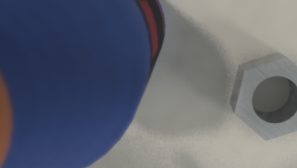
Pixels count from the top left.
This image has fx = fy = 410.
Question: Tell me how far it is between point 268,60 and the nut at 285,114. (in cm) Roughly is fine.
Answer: About 3 centimetres, straight-line.

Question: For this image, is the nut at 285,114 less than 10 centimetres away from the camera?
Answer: no

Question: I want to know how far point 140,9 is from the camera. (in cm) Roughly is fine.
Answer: Looks like 11 centimetres.

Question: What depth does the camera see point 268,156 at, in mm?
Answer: Roughly 227 millimetres from the viewpoint.

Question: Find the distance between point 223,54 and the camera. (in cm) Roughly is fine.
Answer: It's roughly 22 centimetres from the lens.

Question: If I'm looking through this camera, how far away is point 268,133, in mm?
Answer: It's roughly 203 millimetres from the lens.

